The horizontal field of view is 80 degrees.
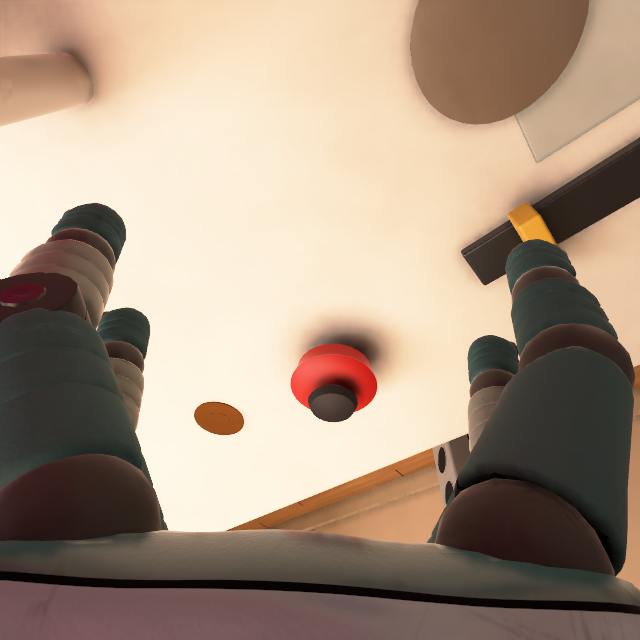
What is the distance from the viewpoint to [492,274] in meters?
0.288

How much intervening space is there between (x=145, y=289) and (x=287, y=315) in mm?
124

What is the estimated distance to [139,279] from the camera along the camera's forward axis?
32.3 centimetres

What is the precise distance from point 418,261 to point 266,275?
12.2 centimetres

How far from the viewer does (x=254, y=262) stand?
30.6 centimetres

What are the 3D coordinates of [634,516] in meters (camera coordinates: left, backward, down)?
(-1.044, -1.267, 0.652)

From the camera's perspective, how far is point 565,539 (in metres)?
0.041

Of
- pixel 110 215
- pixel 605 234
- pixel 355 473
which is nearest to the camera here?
pixel 110 215

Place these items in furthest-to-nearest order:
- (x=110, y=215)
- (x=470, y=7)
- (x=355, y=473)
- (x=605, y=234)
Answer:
(x=355, y=473) → (x=605, y=234) → (x=470, y=7) → (x=110, y=215)

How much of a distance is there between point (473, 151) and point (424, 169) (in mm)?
32

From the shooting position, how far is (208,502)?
54.4cm

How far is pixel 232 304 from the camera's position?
33.2 centimetres

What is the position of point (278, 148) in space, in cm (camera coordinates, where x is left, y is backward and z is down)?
(2.7, -25.3, -11.4)

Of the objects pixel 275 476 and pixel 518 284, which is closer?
pixel 518 284

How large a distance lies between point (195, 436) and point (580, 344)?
0.448 meters

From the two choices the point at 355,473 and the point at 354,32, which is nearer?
the point at 354,32

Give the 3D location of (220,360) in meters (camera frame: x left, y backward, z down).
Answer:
(0.097, -0.373, 0.040)

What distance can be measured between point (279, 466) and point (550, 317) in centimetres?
44.9

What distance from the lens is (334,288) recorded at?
1.035ft

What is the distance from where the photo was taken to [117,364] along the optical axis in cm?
11.0

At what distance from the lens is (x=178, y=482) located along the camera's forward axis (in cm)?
51.6

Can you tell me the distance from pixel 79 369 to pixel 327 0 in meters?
0.237

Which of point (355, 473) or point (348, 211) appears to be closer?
point (348, 211)
